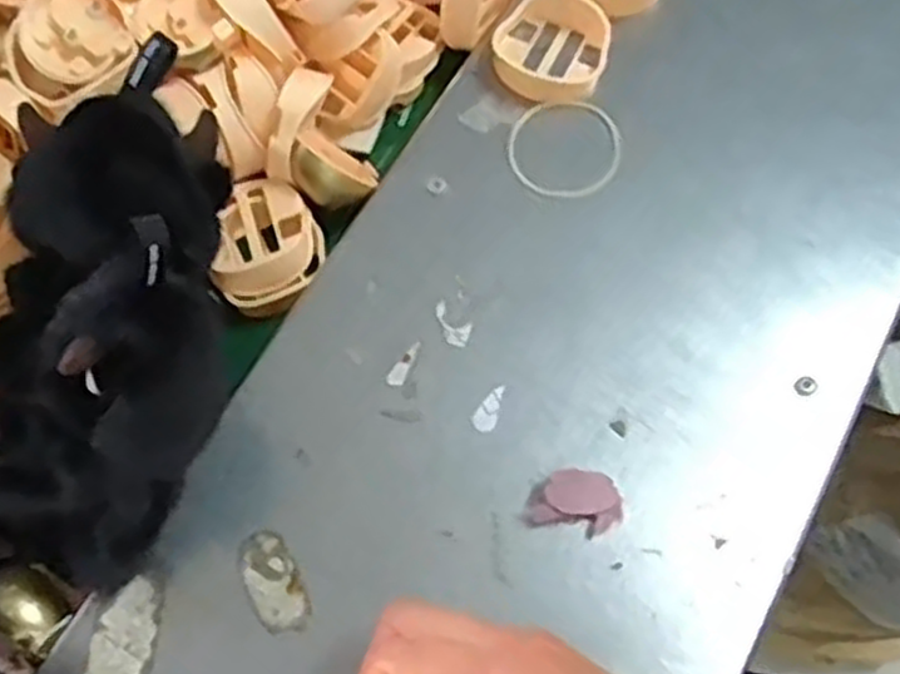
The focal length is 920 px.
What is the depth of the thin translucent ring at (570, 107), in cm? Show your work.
Endpoints: (504, 150), (623, 150)
Real size ≈ 5.8 cm
Size in pixels = 623 - 504 = 119 px
Depth = focal length · real size / size in pixels = 920 · 5.8 / 119 = 44.8 cm
